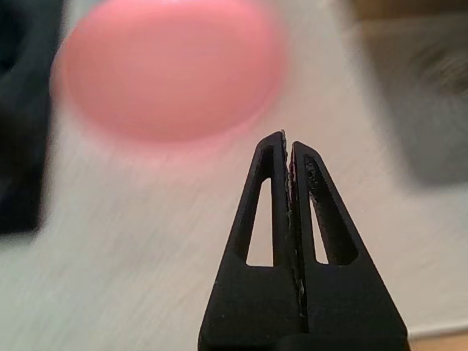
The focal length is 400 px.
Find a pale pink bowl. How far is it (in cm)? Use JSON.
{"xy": [170, 67], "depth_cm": 37.7}
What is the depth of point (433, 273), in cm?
28.6
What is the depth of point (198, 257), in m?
0.295
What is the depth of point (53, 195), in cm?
31.8
